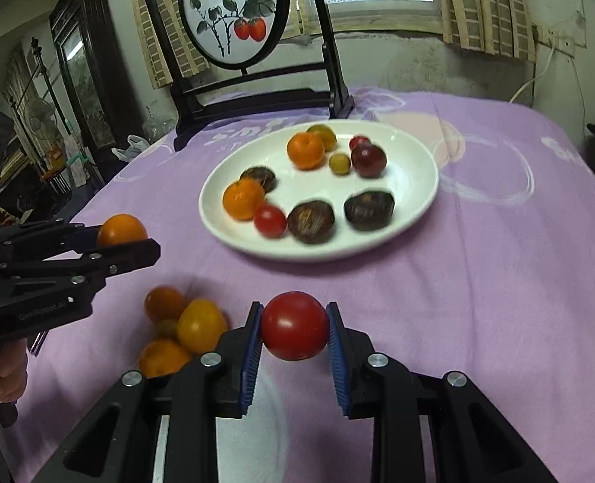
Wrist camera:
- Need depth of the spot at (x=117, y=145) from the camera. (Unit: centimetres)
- Close to 127.3 centimetres.
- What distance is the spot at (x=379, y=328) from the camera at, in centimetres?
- It's roughly 16.9 centimetres from the lens.
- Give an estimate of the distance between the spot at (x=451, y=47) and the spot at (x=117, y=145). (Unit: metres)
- My estimate is 1.773 metres.
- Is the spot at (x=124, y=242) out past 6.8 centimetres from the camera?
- yes
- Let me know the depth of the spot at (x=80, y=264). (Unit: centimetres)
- Looks like 10.2 centimetres.
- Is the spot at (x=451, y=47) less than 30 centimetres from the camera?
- no
